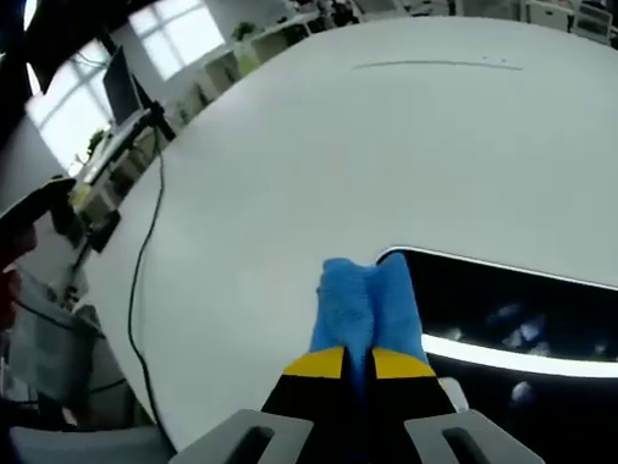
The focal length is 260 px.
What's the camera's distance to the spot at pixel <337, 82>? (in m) approximately 0.385 metres
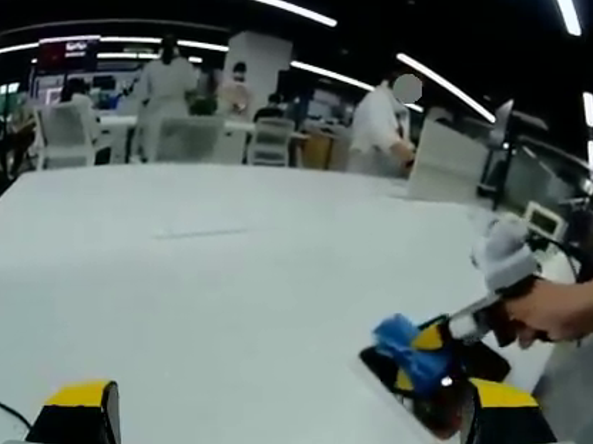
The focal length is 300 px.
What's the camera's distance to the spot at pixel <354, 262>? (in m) approximately 0.598 metres
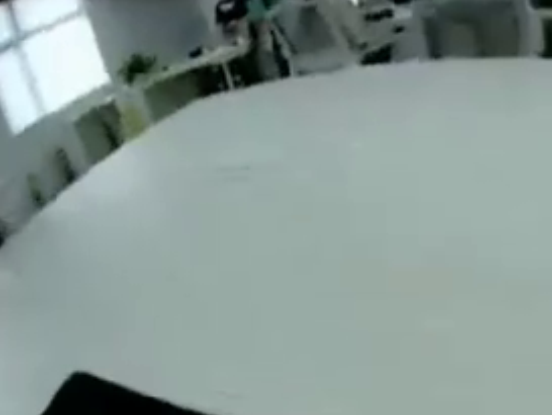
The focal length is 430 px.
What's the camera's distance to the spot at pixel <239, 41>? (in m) approximately 4.392 metres
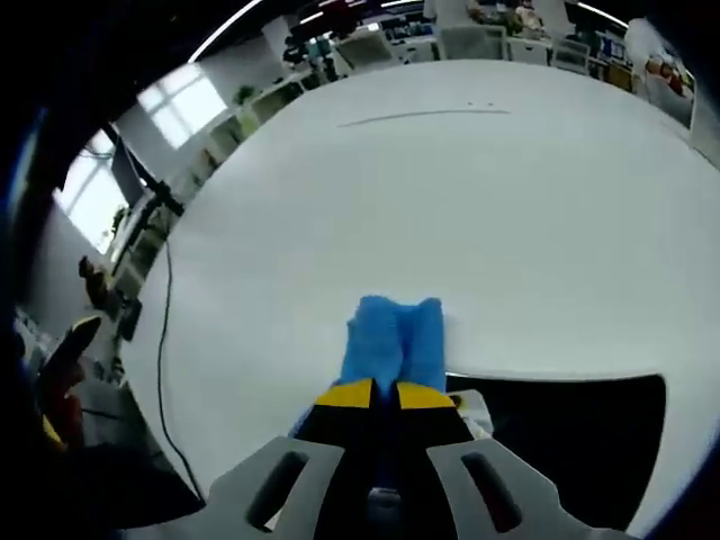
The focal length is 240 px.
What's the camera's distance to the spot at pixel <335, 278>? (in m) approximately 0.190 metres
